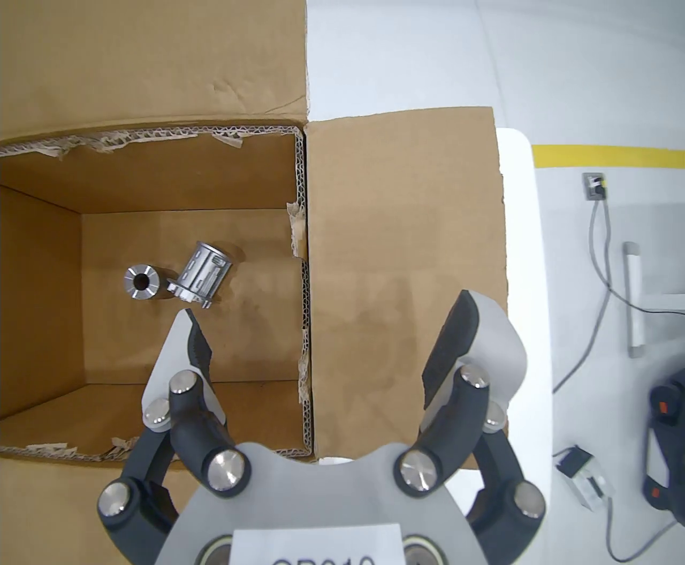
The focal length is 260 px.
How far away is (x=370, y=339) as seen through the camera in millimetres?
178

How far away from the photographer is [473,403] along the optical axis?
70mm

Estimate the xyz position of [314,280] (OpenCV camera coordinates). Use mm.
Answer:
(-13, -3, 176)

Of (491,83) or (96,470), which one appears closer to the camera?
(96,470)

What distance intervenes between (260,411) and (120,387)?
198mm

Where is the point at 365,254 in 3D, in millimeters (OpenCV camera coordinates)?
(21, -21, 177)

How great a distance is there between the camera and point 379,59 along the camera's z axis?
3.198 ft

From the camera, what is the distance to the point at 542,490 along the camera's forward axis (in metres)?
0.347

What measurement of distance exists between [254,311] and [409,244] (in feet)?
0.715

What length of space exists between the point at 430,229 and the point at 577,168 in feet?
4.307

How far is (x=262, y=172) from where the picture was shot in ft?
0.750

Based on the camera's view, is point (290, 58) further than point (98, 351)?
No

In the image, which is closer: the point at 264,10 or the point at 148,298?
the point at 264,10

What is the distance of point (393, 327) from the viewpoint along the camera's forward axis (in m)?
0.178

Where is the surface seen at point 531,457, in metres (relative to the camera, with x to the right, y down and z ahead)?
(0.281, 0.239, 0.351)

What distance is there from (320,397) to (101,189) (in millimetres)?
289

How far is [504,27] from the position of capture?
39.58 inches

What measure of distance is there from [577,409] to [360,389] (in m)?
1.218

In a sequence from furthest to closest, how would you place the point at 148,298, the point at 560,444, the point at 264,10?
the point at 560,444 > the point at 148,298 > the point at 264,10

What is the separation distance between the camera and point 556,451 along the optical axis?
2.976ft

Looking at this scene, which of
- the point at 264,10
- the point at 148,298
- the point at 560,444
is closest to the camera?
the point at 264,10

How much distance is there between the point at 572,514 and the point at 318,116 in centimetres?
178.9

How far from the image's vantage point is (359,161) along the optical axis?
0.575 ft
